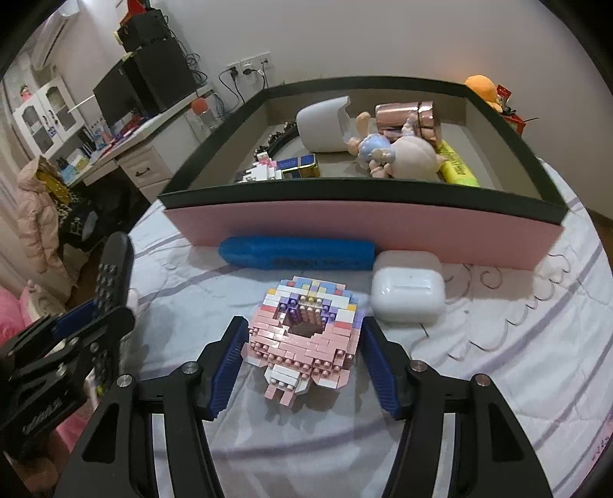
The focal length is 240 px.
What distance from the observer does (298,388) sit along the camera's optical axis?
91mm

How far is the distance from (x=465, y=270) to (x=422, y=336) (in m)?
0.054

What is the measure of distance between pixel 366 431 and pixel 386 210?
0.368ft

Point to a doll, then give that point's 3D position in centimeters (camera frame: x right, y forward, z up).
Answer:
(406, 153), at (7.3, 14.1, 7.6)

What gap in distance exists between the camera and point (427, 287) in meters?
0.111

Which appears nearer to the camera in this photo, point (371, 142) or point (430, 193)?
point (430, 193)

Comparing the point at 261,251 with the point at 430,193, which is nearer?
the point at 430,193

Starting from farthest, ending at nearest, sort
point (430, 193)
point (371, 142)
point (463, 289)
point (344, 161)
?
point (344, 161) > point (371, 142) > point (463, 289) > point (430, 193)

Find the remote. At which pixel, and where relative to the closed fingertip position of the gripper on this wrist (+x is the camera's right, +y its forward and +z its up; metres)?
[113,268], offset (-0.126, -0.009, 0.033)

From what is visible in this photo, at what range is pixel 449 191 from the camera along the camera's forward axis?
9.2 centimetres

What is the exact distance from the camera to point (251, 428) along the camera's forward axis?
103 millimetres

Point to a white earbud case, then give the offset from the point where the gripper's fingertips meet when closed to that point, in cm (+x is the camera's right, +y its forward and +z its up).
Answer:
[408,293], offset (5.3, -1.7, 2.1)

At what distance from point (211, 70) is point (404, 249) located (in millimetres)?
1351

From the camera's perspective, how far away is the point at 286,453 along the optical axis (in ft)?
0.303

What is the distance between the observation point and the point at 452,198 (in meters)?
0.094

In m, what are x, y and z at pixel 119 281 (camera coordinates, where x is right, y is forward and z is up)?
(-0.117, 0.118, -0.012)

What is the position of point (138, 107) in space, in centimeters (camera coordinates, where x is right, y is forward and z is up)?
(-78.4, 73.9, 74.5)

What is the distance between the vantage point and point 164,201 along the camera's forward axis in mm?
155

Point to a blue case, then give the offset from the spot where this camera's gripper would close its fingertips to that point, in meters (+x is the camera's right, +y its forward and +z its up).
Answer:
(299, 255), offset (-0.003, 0.012, 0.041)

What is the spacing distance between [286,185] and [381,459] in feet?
0.488

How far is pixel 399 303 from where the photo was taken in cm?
11.2

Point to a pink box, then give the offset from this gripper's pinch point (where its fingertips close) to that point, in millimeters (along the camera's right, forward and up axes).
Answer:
(364, 226), offset (33, -4, 56)
